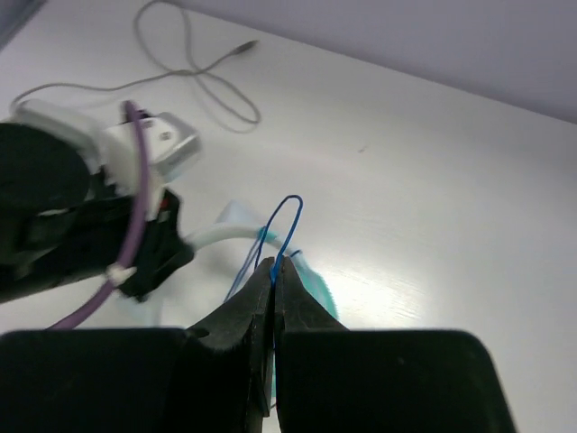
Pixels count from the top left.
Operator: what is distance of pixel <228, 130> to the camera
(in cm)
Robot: Somewhere near 56.9 centimeters.
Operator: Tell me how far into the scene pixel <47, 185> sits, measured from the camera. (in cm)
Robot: I'd estimate 17.4 centimeters.
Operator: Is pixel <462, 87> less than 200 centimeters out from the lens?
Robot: yes
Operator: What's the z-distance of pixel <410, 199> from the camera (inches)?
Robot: Around 21.2 inches.
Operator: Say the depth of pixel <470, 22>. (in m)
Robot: Looks like 0.531 meters.
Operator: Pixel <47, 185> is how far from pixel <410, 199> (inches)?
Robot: My estimate is 18.6 inches.
